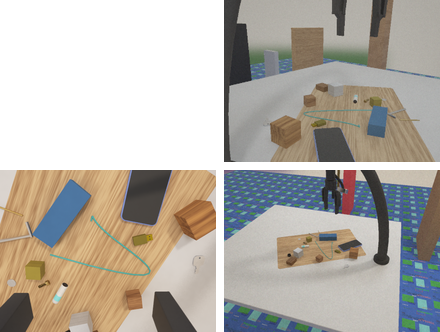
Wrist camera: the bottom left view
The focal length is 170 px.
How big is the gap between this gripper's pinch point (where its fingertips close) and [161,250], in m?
0.27

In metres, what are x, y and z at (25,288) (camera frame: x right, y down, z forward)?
(-0.181, 0.083, 0.370)

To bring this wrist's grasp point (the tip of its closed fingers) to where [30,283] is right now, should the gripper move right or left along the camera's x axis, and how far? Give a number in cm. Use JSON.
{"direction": "left", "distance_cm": 15.8}

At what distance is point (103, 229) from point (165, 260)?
149 mm

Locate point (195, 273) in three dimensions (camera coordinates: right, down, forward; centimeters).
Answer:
(19.3, 5.0, 37.0)

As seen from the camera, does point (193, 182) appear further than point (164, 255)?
No

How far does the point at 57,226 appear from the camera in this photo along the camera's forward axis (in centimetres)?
29.5

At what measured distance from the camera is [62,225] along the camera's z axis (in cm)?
29.5

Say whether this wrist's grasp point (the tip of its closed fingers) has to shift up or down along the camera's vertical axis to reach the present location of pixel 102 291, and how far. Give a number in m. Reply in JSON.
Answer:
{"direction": "down", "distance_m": 0.056}

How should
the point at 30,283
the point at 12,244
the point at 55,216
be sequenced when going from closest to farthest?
the point at 55,216
the point at 12,244
the point at 30,283

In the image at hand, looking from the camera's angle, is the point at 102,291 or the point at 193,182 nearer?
the point at 193,182

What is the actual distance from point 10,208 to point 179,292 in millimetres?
392

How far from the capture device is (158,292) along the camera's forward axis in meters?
0.11

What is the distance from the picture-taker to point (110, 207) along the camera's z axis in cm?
31.6

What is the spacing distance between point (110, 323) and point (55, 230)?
0.26 metres

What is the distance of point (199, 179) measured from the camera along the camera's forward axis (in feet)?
1.00

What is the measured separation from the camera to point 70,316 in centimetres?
40.1

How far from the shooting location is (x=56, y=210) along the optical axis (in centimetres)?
28.5

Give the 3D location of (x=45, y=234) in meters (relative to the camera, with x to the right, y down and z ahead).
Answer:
(-0.112, -0.029, 0.299)

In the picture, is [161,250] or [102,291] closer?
[161,250]

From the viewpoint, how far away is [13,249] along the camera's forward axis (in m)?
0.34

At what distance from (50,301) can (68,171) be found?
0.906ft

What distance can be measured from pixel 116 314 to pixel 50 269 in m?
0.19

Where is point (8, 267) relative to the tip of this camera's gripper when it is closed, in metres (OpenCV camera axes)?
(-0.197, -0.002, 0.240)

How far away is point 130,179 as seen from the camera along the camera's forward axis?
293 mm

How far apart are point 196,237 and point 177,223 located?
2.07 inches

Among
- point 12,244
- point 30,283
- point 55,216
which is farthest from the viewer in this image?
point 30,283
